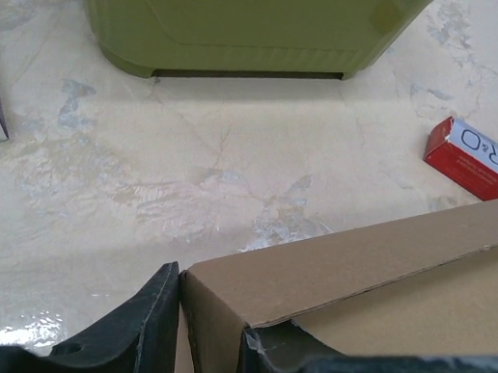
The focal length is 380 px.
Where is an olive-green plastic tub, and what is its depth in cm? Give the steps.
Position in the image: (332, 26)
Opposite edges: (92, 28), (403, 28)
Size in pixels = 403 − 92 = 311 px
Actual size ≈ 31.1 cm
Depth = focal length × actual size / size in pixels = 380 × 31.1 / 311 = 38.0 cm
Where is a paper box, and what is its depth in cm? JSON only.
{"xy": [425, 262], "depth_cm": 12.0}
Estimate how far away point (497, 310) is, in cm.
18.7
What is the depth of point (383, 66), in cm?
50.1
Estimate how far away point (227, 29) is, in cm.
33.7
